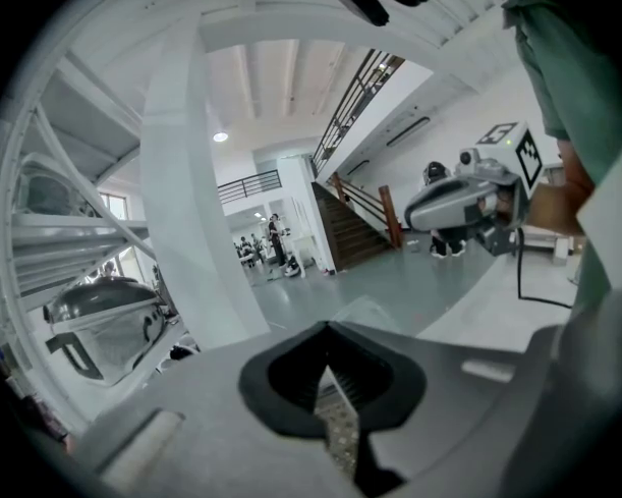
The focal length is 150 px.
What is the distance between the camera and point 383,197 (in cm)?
259.9

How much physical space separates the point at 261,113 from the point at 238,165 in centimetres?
178.7

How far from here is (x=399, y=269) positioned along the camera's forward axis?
1941 mm

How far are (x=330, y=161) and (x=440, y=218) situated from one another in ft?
14.717

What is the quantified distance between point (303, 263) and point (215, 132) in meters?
4.407

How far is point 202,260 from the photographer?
0.434 metres

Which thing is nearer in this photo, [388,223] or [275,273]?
[388,223]

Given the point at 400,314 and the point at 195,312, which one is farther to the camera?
the point at 400,314

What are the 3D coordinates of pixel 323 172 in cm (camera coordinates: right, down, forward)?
(37.0, -238.2, 447.8)

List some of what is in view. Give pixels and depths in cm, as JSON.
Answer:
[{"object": "staircase", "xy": [348, 216], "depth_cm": 359.5}, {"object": "white pillar", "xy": [196, 212], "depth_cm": 43.9}]

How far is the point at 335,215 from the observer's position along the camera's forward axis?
3625 millimetres

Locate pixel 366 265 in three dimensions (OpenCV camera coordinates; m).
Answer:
(0.917, 0.270, 2.424)

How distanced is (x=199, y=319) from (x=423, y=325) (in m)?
1.394

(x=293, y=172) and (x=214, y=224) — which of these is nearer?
(x=214, y=224)

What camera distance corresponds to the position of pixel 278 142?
14.514ft

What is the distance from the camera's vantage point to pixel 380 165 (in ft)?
11.783

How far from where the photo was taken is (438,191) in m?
0.163

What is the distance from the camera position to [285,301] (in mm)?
2032
